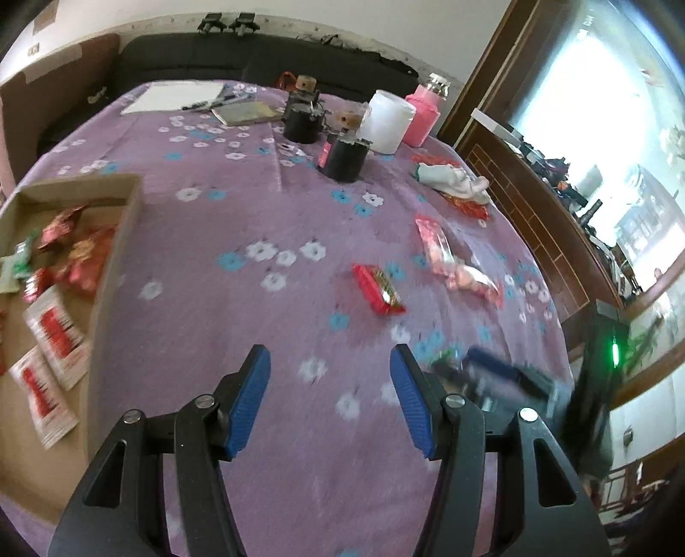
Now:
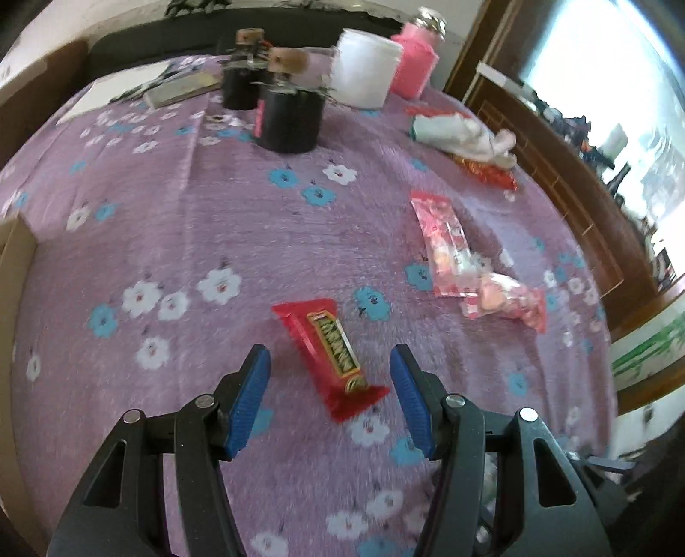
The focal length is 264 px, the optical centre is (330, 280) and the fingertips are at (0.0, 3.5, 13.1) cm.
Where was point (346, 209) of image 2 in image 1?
[379, 220]
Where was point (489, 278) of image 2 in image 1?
[463, 267]
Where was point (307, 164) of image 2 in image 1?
[353, 191]
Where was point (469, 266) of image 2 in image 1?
[450, 259]
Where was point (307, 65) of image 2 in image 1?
[359, 124]
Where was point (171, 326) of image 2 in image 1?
[286, 268]
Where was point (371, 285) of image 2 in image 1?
[395, 262]
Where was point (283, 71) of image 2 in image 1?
[344, 127]
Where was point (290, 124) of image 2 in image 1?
[344, 163]
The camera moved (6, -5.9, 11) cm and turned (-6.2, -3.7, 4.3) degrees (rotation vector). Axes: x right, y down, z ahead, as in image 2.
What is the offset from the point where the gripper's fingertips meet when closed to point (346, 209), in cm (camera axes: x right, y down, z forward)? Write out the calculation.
Same point in image 1: (379, 220)
Lens distortion: small
With the camera's turn undone = (379, 220) rotated by (6.2, 3.7, -4.3) degrees = (393, 184)
Shift in x = 393 - 346 = 47 px
Pixels from centre = 393 - 330 = 63 px
Depth = (focal length · move right - pixels from centre · move ahead) / shift = (264 · 6 - 63 · 11) / 47 = (1584 - 693) / 47 = 891 / 47 = 19.0 cm
Right of the camera = (x - centre x) · depth / focal length = (346 - 330) · 19.0 / 264 = 1.2 cm
Down from the camera = (y - centre y) · depth / focal length = (209 - 280) · 19.0 / 264 = -5.1 cm
Offset = (right, down, depth) - fingertips = (1.2, -5.1, 19.0) - (0.0, 3.5, 13.1) = (1.2, -8.6, 5.9) cm
Between the fingers? no
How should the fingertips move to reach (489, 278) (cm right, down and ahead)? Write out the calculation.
Same point in image 1: (463, 267)
Lens distortion: too large to triangulate
Depth by eye ≈ 17.2 cm
Right of the camera ≈ 11.9 cm
Down from the camera ≈ -0.2 cm
Offset = (right, down, depth) - fingertips = (11.9, -0.2, 17.2) - (0.0, 3.5, 13.1) = (11.9, -3.7, 4.1) cm
Between the fingers? no
